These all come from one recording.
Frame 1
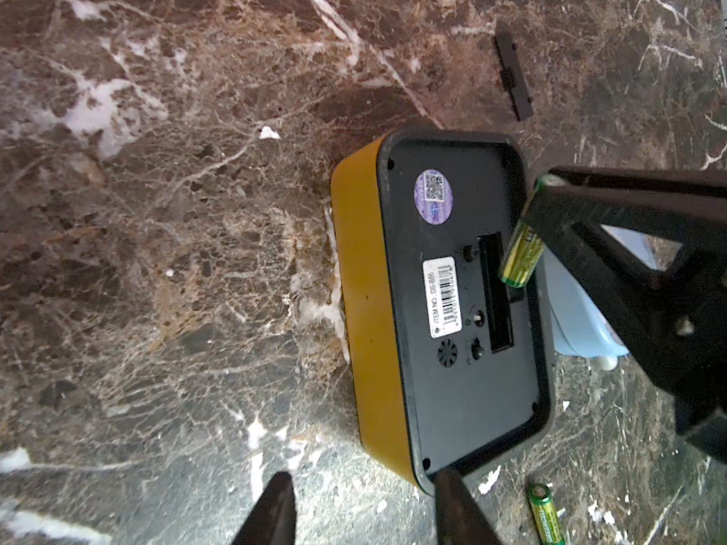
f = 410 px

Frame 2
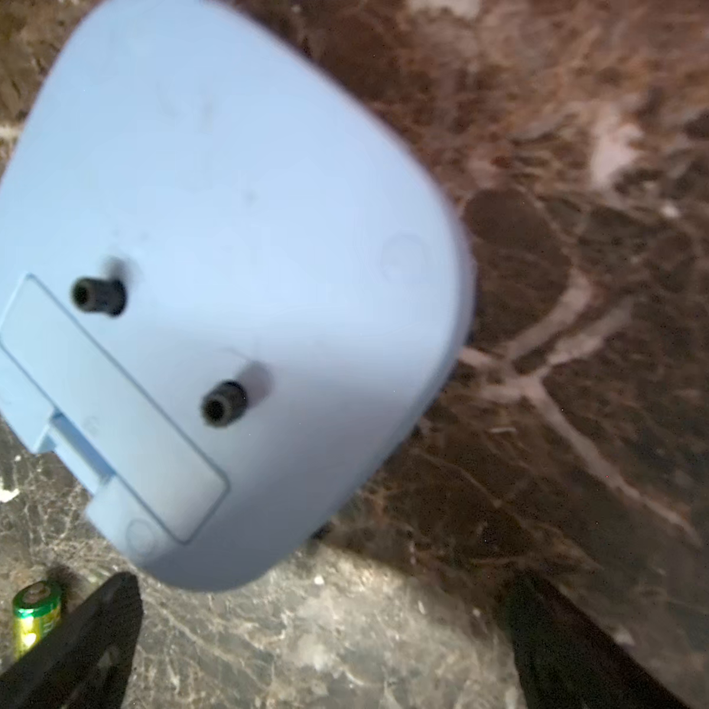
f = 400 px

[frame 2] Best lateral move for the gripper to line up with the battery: left.
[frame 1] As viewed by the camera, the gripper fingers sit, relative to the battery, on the left.
